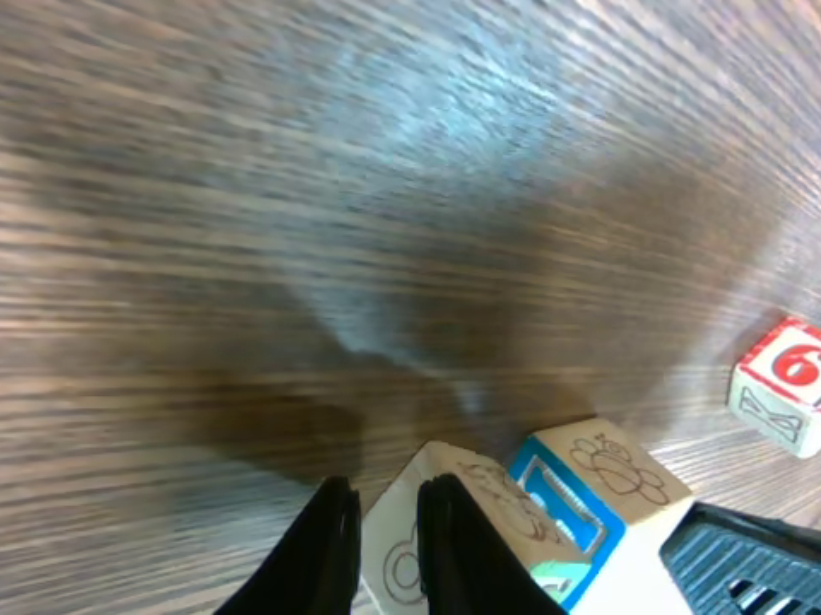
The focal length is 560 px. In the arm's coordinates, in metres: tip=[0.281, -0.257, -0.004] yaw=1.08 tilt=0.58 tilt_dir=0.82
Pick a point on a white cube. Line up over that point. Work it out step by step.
White cube: at (803, 380)
Going straight down, the gripper lands at: (361, 467)
Error right in the image ~ 0.152 m
Error up in the image ~ -0.036 m (measured parallel to the ground, though from here the point appears above the landing spot)
Image right, in the arm's axes = (cos(yaw), sin(yaw)) = (cos(1.08), sin(1.08)) = (0.471, 0.882)
Image up, in the arm's axes = (-sin(yaw), cos(yaw)) = (-0.882, 0.471)
Move = error right * image right + error up * image up = 0.152 * (0.471, 0.882) + (-0.036) * (-0.882, 0.471) = (0.103, 0.117) m
New position = tip + move = (0.281, -0.257) + (0.103, 0.117) = (0.384, -0.140) m
Length of the move = sqrt(0.103**2 + 0.117**2) = 0.156 m
Lined up already (within 0.02 m)? 0.156 >= 0.02, so no
